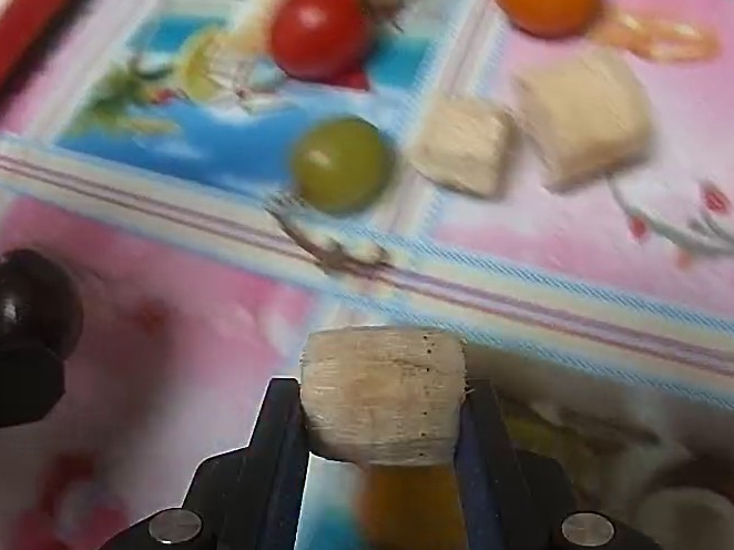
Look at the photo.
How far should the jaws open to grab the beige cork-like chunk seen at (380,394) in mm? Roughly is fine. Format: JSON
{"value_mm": 26}
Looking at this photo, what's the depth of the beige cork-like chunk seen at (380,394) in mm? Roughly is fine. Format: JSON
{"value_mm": 107}
